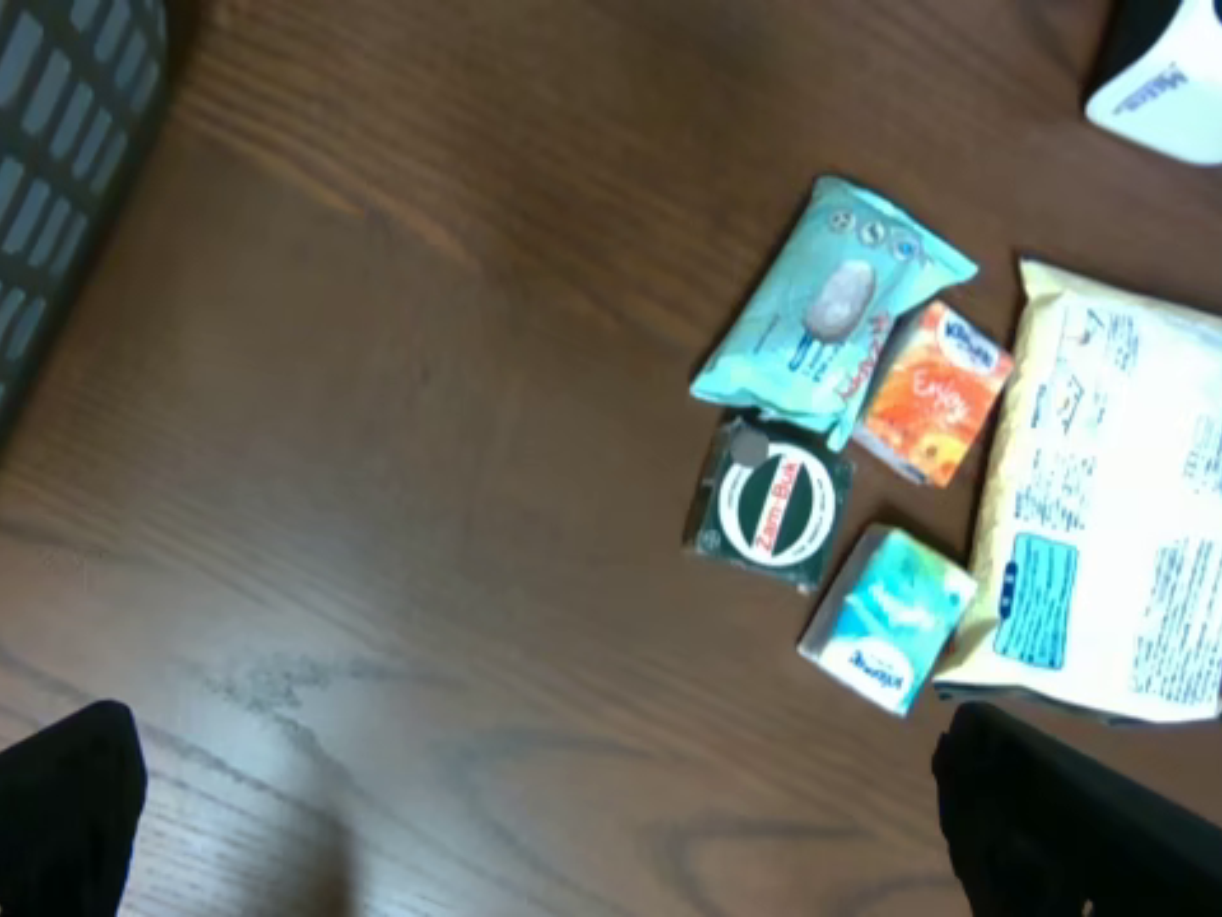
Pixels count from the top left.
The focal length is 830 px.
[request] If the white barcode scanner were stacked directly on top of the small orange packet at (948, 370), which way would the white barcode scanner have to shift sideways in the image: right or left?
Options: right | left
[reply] left
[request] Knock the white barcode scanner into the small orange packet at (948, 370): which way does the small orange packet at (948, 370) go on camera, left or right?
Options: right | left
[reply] left
